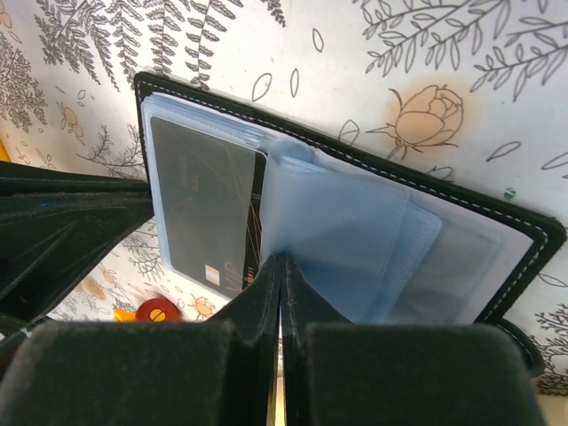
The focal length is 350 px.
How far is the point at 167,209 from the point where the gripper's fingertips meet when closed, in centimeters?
6.1

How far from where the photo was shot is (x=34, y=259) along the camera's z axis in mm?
149

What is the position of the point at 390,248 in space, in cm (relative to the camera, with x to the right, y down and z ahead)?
(3.6, 1.1, 11.7)

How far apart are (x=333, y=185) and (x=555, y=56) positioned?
64 mm

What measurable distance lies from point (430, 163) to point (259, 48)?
6.6 cm

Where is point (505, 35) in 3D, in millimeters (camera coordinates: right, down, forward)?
(52, -42, 80)

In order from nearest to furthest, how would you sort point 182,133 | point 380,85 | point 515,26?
1. point 515,26
2. point 380,85
3. point 182,133

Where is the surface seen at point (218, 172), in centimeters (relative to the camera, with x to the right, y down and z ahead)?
(-2.6, -1.7, 13.7)

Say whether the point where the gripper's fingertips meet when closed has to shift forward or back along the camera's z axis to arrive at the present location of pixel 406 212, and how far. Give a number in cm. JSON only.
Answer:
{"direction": "back", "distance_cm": 4.0}

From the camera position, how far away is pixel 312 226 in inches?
4.98

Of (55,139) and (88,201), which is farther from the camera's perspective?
(55,139)

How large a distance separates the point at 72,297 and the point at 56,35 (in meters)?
0.273

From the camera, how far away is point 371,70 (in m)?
0.099

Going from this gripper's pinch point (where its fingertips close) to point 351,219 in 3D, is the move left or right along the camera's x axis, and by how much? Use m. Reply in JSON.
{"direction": "right", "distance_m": 0.024}

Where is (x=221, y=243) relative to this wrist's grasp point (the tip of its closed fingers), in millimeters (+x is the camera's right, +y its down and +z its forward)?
(-27, -7, 9)

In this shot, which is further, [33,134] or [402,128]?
[33,134]

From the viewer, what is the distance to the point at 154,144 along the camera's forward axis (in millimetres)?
146

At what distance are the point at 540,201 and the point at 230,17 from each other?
10.8 centimetres

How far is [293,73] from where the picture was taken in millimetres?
112

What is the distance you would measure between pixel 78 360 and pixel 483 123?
10.1 cm

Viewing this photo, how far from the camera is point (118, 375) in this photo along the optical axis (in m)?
0.031

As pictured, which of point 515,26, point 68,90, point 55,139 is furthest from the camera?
point 55,139

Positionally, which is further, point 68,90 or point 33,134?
point 33,134

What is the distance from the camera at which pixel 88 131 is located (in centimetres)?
18.7

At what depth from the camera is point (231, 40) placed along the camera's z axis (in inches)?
4.60

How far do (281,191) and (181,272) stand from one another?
9.2 cm

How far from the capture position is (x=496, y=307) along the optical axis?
111mm
